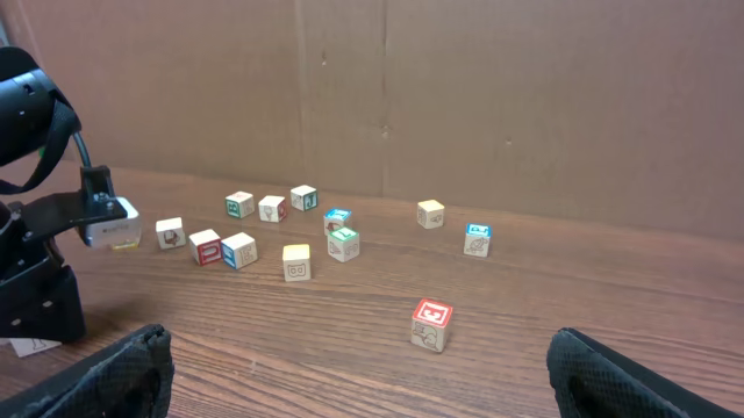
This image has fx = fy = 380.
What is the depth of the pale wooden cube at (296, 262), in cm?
43.4
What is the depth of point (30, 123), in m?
0.257
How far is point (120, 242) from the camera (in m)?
0.331
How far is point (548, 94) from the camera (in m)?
0.522
